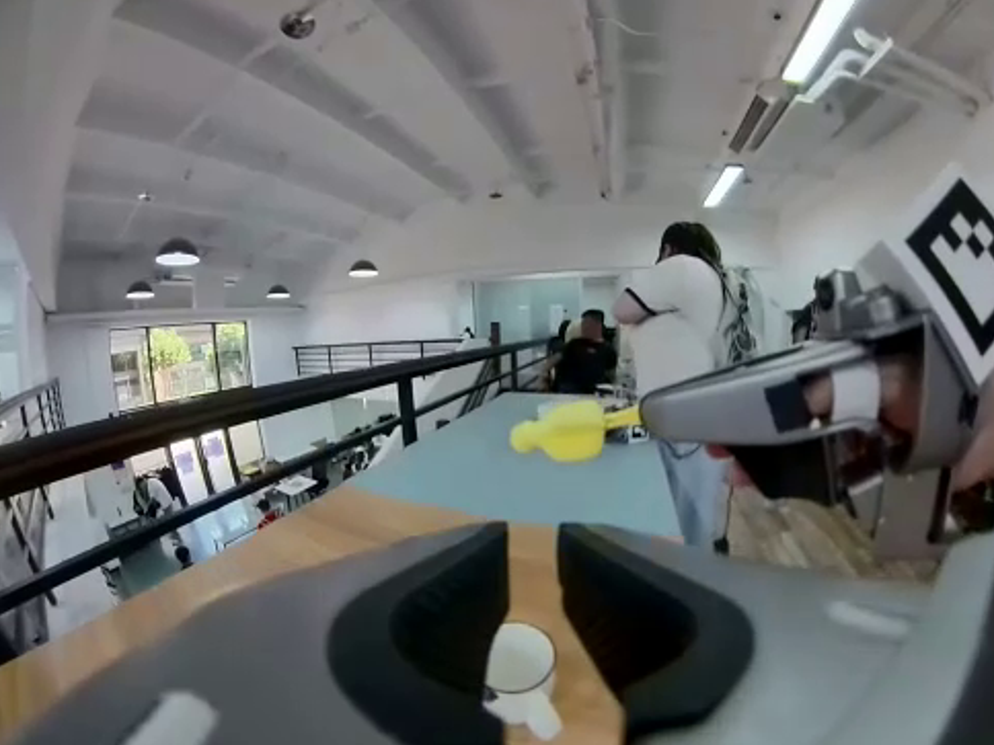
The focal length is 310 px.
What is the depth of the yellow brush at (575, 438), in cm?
18.5
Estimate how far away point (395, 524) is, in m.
0.574
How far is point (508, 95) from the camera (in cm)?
278.4
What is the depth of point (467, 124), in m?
3.345
